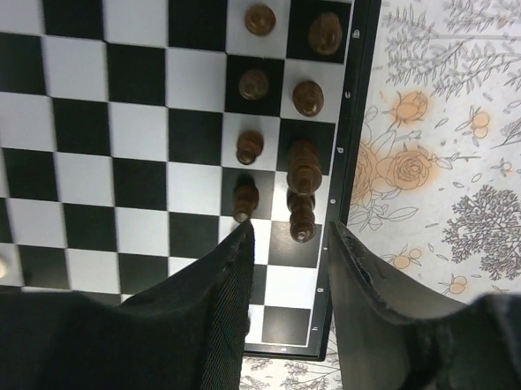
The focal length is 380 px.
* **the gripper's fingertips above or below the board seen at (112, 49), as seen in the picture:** Below
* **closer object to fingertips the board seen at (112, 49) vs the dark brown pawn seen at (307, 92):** The dark brown pawn
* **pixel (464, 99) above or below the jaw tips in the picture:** Above
